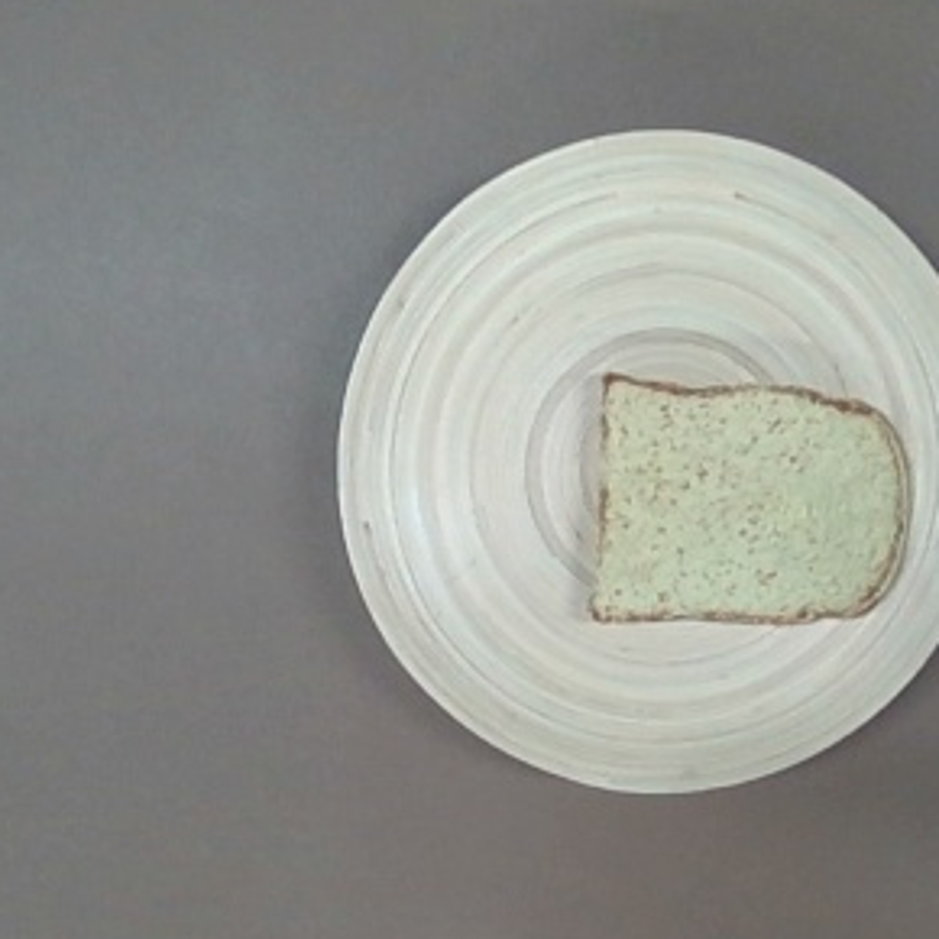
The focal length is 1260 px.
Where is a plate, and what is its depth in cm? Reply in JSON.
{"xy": [681, 257], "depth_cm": 58.2}
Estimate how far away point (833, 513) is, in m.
0.58
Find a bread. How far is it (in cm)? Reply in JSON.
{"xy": [752, 503], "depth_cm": 59.1}
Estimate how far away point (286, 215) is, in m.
0.60
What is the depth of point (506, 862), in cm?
66.2
